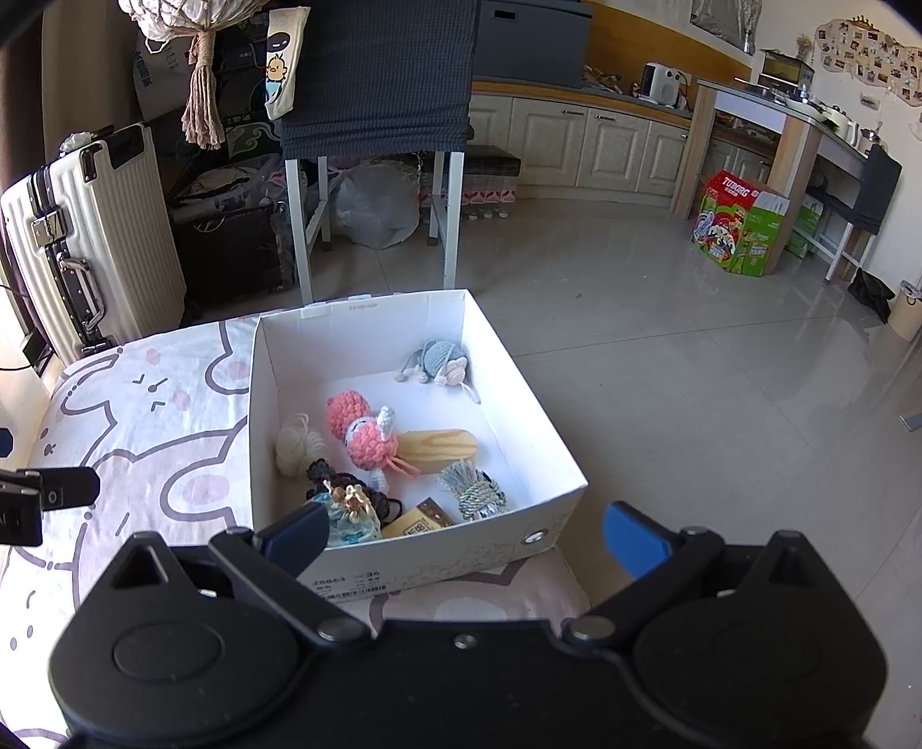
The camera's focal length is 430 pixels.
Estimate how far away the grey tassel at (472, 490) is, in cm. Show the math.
True size: about 4.1 cm
Endpoints: (456, 500), (492, 479)
Size in the image = sqrt((492 - 456)^2 + (500 - 479)^2) = 42 px
Depth = focal length * true size / size in the image = 430 * 4.1 / 42 = 42.0 cm
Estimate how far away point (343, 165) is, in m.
1.151
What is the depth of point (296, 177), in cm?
70.7
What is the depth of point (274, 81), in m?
0.539
